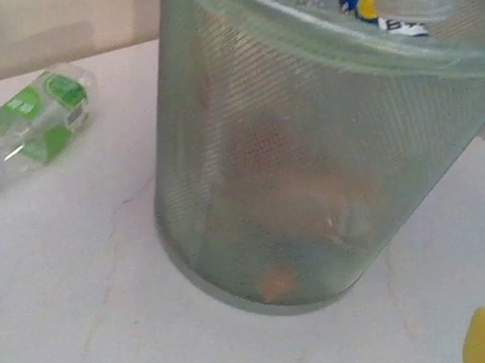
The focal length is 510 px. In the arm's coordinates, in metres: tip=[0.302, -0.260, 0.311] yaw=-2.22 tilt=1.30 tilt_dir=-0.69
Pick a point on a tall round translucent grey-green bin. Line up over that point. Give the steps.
Tall round translucent grey-green bin: at (309, 173)
Going straight down, the gripper lands: below the picture
Gap right in the picture ≈ 0.075 m
Gap up in the picture ≈ 0.164 m
Picture right, in the arm's axes = (cos(yaw), sin(yaw)) = (cos(-2.22), sin(-2.22)) = (-0.605, -0.797)
Picture up, in the arm's axes = (-sin(yaw), cos(yaw)) = (0.797, -0.605)
Move = gap right * picture right + gap up * picture up = 0.075 * (-0.605, -0.797) + 0.164 * (0.797, -0.605) = (0.085, -0.159) m
Target = tip + move = (0.302, -0.260) + (0.085, -0.159) = (0.387, -0.419) m
Distance to move = sqrt(0.085^2 + (-0.159)^2) = 0.180 m
Lined up to begin with (within 0.02 m)? 0.180 >= 0.02, so no
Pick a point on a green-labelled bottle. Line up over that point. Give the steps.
Green-labelled bottle: at (37, 121)
Going straight down, the gripper lands: below the picture
Gap right in the picture ≈ -0.128 m
Gap up in the picture ≈ 0.328 m
Picture right, in the arm's axes = (cos(yaw), sin(yaw)) = (cos(-2.22), sin(-2.22)) = (-0.605, -0.797)
Picture up, in the arm's axes = (-sin(yaw), cos(yaw)) = (0.797, -0.605)
Move = gap right * picture right + gap up * picture up = -0.128 * (-0.605, -0.797) + 0.328 * (0.797, -0.605) = (0.339, -0.096) m
Target = tip + move = (0.302, -0.260) + (0.339, -0.096) = (0.641, -0.356) m
Distance to move = sqrt(0.339^2 + (-0.096)^2) = 0.352 m
Lined up to begin with (within 0.02 m)? 0.352 >= 0.02, so no
